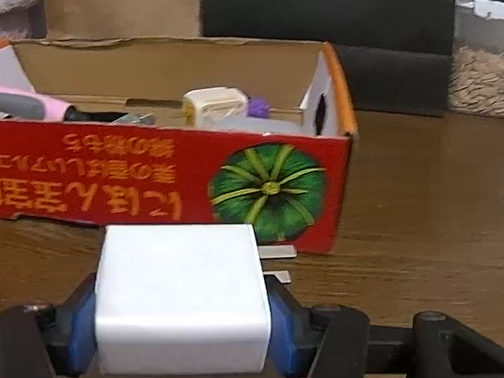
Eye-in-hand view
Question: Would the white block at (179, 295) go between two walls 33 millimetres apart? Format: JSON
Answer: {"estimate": false}

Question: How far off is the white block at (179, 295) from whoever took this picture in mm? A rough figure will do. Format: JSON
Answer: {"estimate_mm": 123}

